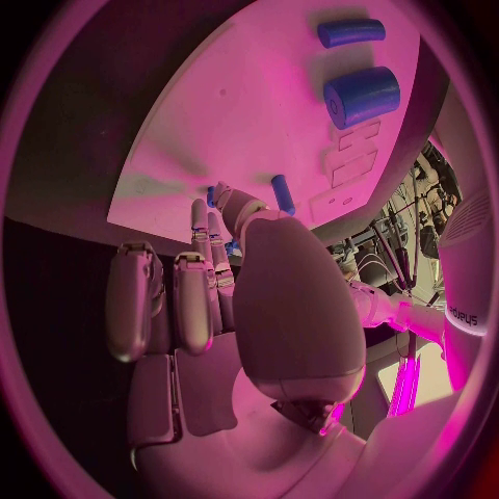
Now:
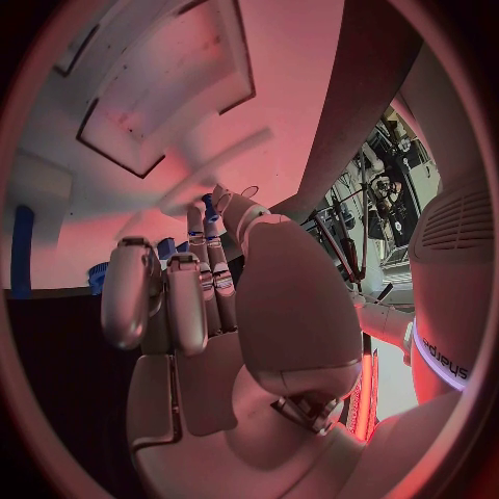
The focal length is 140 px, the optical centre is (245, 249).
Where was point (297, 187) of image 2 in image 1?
[367, 201]
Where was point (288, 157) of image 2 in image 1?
[368, 185]
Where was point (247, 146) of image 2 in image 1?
[355, 181]
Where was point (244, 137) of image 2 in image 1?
[355, 178]
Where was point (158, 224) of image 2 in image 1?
[303, 212]
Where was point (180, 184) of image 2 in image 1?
[325, 194]
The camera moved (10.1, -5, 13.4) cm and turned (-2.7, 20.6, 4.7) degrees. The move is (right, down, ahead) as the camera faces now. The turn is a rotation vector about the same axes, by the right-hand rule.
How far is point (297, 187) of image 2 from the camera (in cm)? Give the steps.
Match in image 1: (367, 201)
Lens distortion: too large to triangulate
Estimated depth ≈ 22.7 cm
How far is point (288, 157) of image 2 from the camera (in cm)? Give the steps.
Match in image 1: (368, 185)
Lens distortion: too large to triangulate
Estimated depth ≈ 13.5 cm
